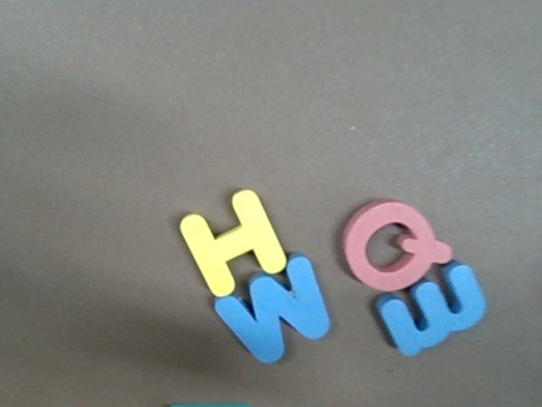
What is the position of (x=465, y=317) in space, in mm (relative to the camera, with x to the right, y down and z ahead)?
(73, 43, 203)

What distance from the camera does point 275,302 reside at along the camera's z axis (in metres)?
0.195

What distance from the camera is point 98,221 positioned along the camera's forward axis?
19.4 cm

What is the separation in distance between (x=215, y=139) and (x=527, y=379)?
155 mm

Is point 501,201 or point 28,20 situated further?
point 501,201

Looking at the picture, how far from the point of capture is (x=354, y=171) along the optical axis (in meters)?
0.200

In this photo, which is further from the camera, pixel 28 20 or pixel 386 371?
pixel 386 371

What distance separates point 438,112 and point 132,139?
0.109 m

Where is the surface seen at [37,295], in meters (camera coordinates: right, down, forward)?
(-0.087, 0.034, 0.196)

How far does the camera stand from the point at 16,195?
0.626 ft

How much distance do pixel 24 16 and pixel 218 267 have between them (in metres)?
0.107

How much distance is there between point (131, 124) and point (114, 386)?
0.326 feet

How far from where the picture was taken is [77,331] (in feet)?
0.652

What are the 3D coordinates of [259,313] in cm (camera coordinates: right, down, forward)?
(-0.4, 4.0, 19.5)

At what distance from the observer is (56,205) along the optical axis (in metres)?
0.192

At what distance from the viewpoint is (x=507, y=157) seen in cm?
20.3

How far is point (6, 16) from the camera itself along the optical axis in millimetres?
183

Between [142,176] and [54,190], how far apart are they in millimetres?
32

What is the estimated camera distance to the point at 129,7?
18.6 centimetres

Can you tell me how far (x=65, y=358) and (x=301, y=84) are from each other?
0.439ft
